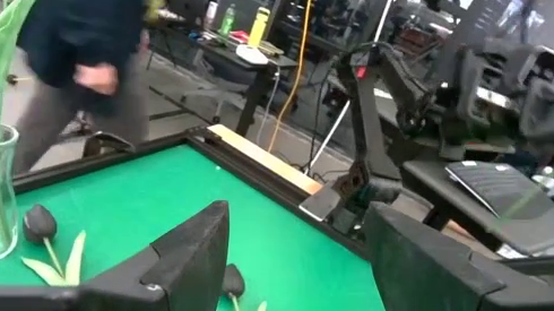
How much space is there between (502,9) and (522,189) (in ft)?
1.692

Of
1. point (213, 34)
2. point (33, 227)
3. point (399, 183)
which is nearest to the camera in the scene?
point (33, 227)

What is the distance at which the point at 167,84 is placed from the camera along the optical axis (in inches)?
140.31

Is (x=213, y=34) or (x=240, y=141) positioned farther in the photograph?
(x=213, y=34)

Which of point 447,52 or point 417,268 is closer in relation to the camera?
point 417,268

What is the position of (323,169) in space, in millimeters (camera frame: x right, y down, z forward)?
(415, 123, 3304)

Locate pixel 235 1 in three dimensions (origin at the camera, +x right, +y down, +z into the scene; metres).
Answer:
(-0.291, -1.072, 2.553)

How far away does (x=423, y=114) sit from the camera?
522mm

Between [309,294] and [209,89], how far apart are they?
326.7 centimetres

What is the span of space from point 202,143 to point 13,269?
1.488 ft

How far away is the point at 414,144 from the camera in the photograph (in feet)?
3.427

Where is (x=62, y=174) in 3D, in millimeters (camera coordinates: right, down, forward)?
(-322, 29, 535)

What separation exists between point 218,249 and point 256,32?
255.8cm

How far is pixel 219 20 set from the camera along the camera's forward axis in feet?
8.321

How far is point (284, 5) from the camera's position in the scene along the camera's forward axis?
3549 millimetres

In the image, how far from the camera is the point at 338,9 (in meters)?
3.512

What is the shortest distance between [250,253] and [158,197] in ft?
0.580

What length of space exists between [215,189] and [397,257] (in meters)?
0.607

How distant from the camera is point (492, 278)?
0.064 meters

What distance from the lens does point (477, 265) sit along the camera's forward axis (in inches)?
2.70

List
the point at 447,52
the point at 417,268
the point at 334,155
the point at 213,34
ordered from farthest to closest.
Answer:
the point at 334,155 > the point at 213,34 > the point at 447,52 > the point at 417,268

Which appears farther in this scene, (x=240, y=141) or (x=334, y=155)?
(x=334, y=155)

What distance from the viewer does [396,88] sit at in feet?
2.013
